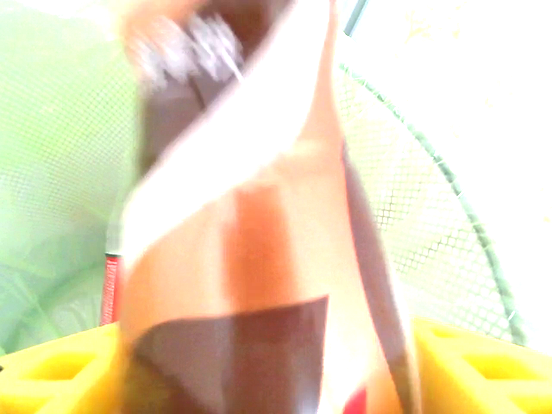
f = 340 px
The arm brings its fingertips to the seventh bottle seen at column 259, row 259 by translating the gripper 0.4 cm to the left, 3.8 cm up and 2.0 cm back.
